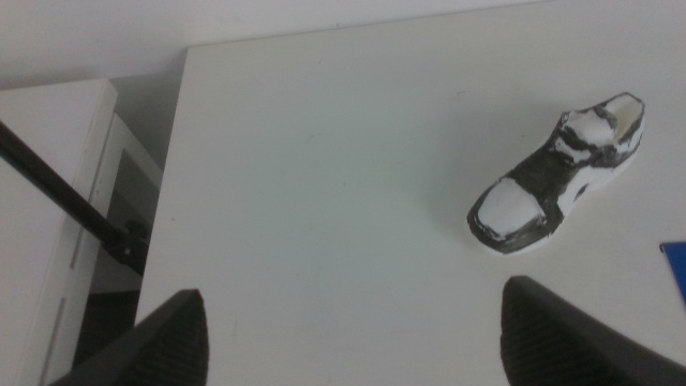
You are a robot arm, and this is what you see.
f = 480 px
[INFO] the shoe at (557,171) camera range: 0.348 m
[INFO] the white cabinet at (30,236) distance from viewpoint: 0.440 m
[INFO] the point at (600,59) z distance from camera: 0.476 m
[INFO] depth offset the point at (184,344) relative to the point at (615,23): -0.400 m
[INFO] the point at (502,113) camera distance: 0.456 m
